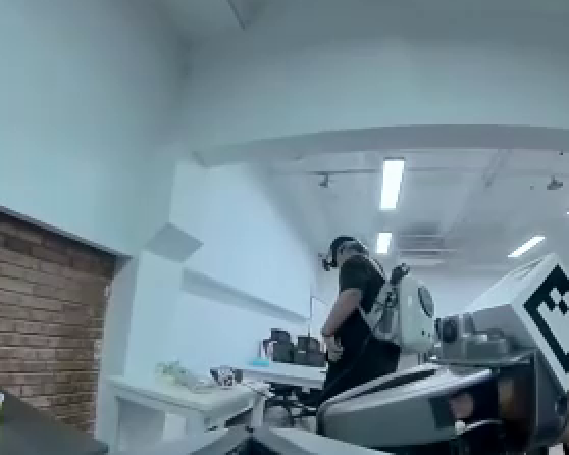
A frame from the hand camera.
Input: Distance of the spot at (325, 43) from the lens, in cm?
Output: Estimated at 193.9 cm.
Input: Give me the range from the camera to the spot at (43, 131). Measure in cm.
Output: It's about 112.9 cm away.
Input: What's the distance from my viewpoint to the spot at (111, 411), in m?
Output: Estimated at 1.226 m.
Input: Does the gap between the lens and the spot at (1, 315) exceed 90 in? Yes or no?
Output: no
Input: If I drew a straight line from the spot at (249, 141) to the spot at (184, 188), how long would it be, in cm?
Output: That's roughly 48.3 cm.
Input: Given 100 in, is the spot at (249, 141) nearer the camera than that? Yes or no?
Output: yes
